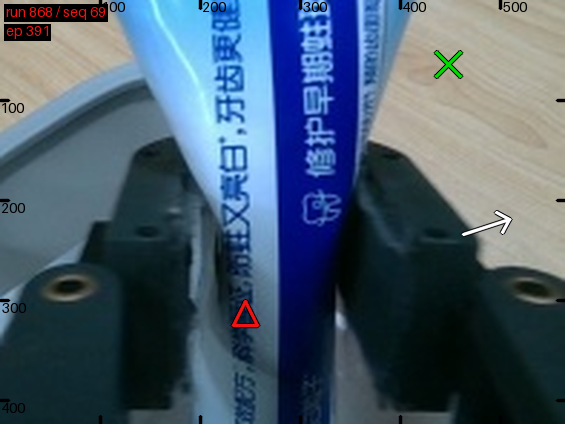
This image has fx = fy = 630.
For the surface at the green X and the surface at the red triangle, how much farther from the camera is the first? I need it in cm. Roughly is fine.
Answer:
~21 cm
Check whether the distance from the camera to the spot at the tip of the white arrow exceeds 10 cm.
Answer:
Yes
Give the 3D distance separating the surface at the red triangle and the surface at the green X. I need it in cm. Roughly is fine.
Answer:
~24 cm
